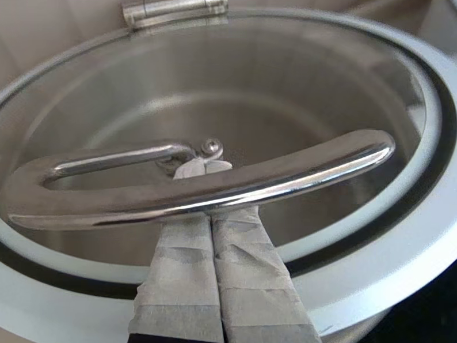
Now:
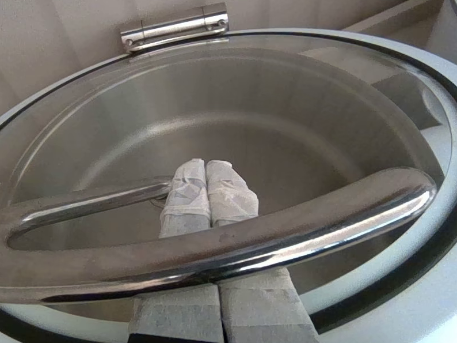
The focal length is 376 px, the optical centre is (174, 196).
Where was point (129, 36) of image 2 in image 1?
[131, 13]
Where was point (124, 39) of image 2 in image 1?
[126, 16]
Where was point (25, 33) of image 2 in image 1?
[29, 4]
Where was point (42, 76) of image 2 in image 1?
[44, 48]
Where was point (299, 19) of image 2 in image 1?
[297, 2]
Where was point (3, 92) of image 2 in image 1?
[5, 62]
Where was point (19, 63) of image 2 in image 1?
[22, 34]
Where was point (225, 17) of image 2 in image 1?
out of view
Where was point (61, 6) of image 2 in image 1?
out of view
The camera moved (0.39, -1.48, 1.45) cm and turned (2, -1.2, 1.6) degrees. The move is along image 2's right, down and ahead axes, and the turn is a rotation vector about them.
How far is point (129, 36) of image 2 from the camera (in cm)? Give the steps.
Same point in image 1: (131, 13)
Lens distortion: small
With the camera's turn undone = (131, 13) rotated by (-2, 1.2, -1.6) degrees = (135, 30)
Shift in x = 135 - 129 = 6 px, too small to triangulate
Depth ≈ 38.8 cm
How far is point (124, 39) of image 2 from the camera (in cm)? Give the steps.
Same point in image 1: (126, 16)
Lens distortion: small
With the camera's turn undone = (126, 16) rotated by (-2, 1.2, -1.6) degrees = (130, 34)
Shift in x = 130 - 124 = 6 px, too small to triangulate
Depth ≈ 39.1 cm
